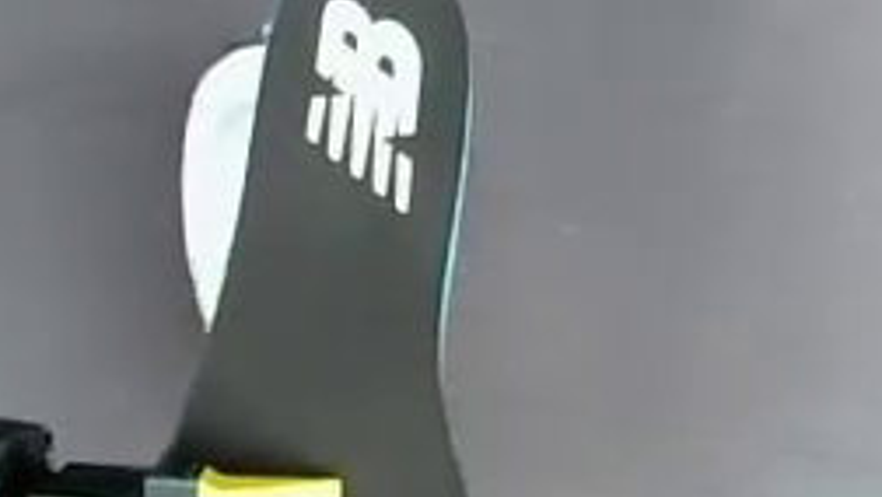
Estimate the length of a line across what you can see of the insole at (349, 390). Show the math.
True span ≈ 6.1 cm
Endpoints: (190, 390), (442, 390)
Span in pixels = 442 - 190 = 252 px
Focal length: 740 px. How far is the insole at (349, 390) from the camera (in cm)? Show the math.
Depth = focal length × true span / span in pixels = 740 × 6.1 / 252 = 17.9 cm
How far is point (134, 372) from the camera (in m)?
0.42
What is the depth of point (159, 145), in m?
0.40
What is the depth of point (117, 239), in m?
0.41
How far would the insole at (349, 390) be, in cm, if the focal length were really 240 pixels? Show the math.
Depth = focal length × true span / span in pixels = 240 × 6.1 / 252 = 5.8 cm
